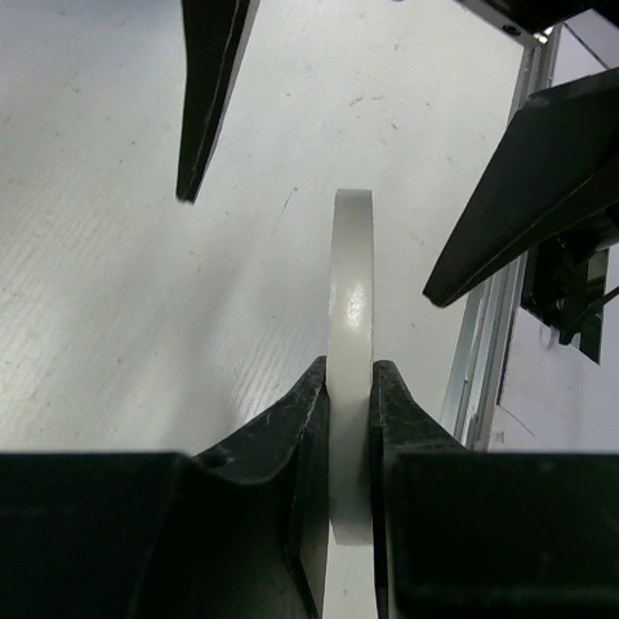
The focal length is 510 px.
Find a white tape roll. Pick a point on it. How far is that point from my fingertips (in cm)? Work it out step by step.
Where the fingertips would meet: pixel (356, 371), depth ≈ 14.9 cm
White tape roll: pixel (351, 261), depth ≈ 12.3 cm
Ahead = object depth − fingertip depth = 12.3 − 14.9 = -2.6 cm
Right of the fingertips ≈ 0.0 cm
Down from the fingertips ≈ -3.0 cm
Distance = √(ahead² + right² + down²) = √((-2.6)² + 0.0² + (-3.0)²) = 4.0 cm
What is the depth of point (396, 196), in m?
0.381
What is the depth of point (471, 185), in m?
0.433
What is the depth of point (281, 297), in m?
0.306
